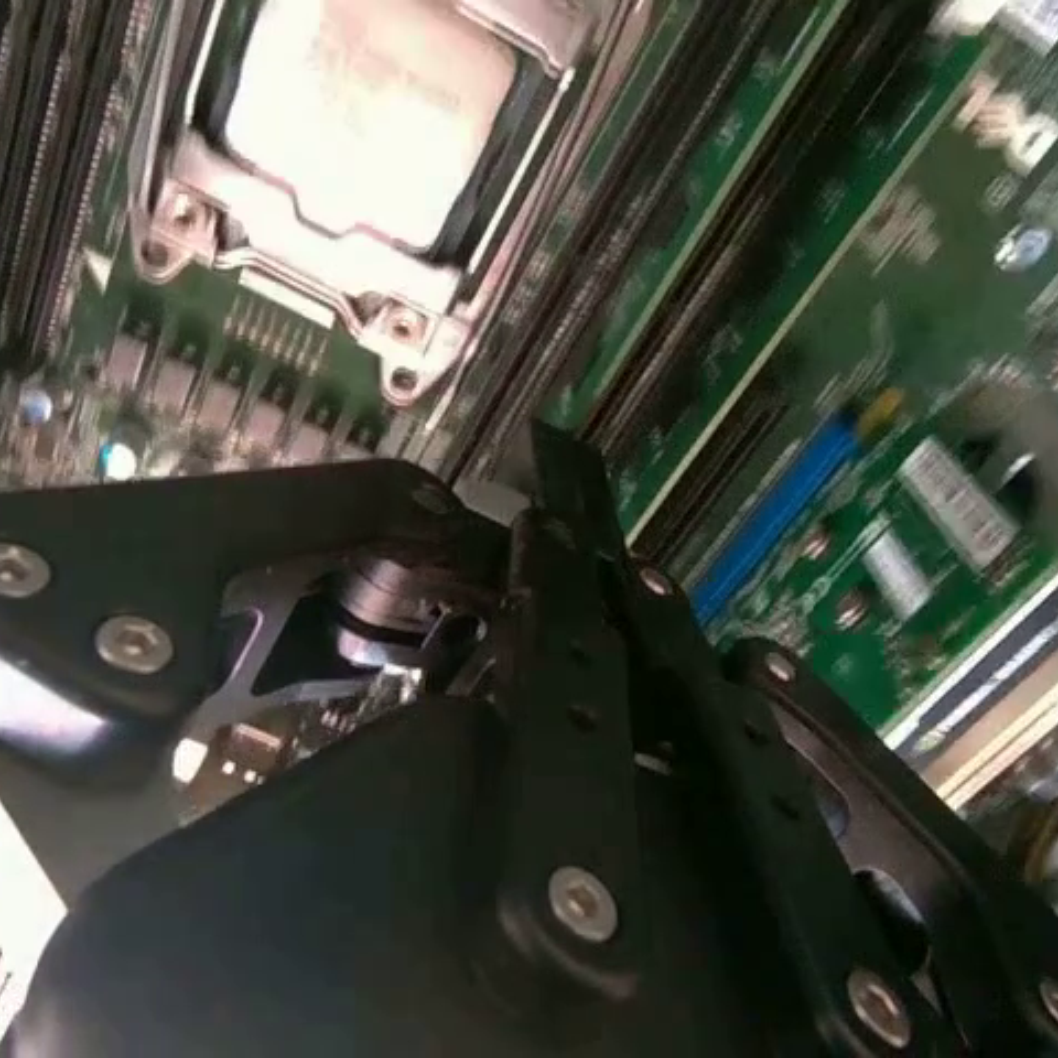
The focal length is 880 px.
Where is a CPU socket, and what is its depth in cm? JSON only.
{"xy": [360, 144], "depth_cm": 15.7}
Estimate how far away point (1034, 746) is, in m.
0.226
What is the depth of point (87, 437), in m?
0.198
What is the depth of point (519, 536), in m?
0.123
